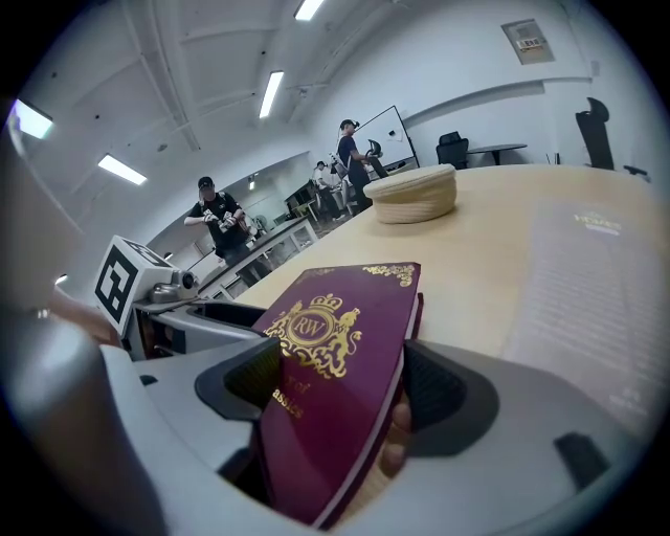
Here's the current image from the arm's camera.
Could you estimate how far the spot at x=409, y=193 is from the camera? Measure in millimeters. 258 millimeters.
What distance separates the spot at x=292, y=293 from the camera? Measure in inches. 6.7 inches.
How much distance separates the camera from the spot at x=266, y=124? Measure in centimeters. 308.5 centimeters.
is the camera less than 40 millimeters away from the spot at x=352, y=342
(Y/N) N.
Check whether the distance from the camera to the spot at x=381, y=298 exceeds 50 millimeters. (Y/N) Y.
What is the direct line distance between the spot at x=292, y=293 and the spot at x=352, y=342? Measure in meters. 0.099 meters.
